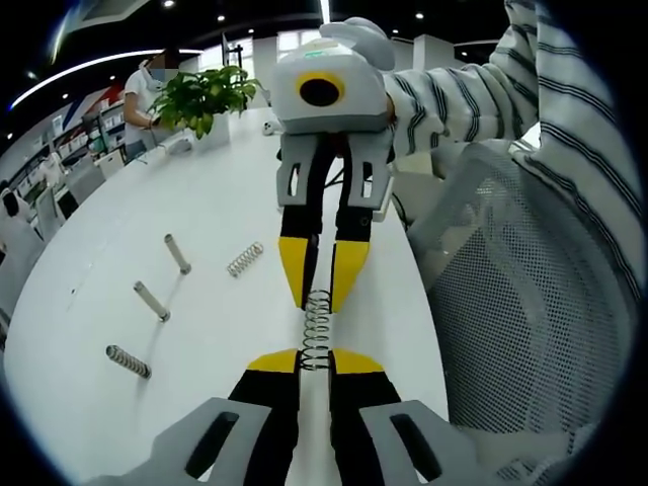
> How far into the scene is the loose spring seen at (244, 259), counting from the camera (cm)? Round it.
25 cm
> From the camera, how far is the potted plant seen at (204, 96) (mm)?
470 mm
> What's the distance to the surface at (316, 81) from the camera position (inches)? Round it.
4 in
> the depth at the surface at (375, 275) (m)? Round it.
0.24 m
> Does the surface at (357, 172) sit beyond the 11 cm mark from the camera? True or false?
true
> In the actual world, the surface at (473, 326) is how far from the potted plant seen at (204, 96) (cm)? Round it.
84 cm
